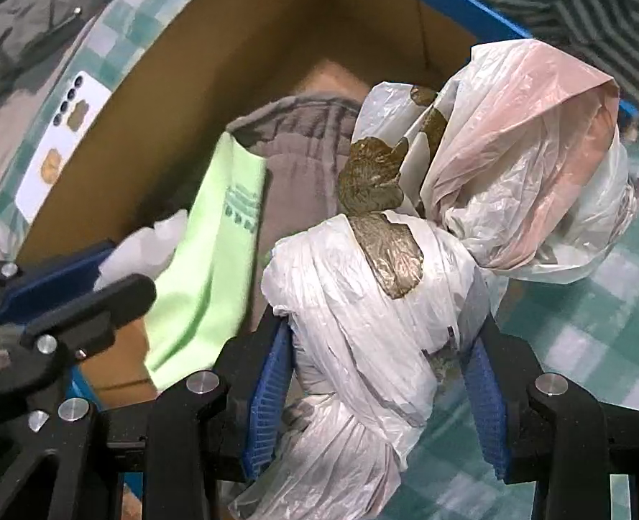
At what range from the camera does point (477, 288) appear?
3.53 inches

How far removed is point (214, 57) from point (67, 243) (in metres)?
0.16

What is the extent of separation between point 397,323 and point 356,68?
25.1cm

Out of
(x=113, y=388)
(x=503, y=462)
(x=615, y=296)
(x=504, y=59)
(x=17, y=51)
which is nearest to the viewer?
(x=503, y=462)

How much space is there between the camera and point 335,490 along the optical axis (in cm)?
9.6

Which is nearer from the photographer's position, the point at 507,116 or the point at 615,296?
the point at 507,116

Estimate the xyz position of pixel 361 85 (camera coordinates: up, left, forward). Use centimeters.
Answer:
(12.0, -2.8, 29.0)

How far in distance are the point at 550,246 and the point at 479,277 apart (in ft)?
0.08

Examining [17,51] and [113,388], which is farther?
[17,51]

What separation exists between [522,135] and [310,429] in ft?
0.27

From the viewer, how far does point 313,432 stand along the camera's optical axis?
0.10 metres

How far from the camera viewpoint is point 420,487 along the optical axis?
26.7cm

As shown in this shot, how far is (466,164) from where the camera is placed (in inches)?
3.52

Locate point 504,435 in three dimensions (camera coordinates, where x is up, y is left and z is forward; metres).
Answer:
(-0.032, -0.031, 0.069)

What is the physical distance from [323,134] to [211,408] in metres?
0.19

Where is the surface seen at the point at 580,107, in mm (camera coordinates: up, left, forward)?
(33, -58, 83)

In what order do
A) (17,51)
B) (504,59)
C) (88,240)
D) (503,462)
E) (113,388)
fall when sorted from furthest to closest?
(17,51), (88,240), (113,388), (504,59), (503,462)

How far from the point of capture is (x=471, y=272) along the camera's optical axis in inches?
3.46

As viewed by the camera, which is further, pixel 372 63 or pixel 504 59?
pixel 372 63

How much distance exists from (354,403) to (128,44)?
40.2cm

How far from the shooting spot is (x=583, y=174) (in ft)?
0.28

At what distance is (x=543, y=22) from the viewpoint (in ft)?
1.25

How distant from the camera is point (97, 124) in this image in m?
0.23
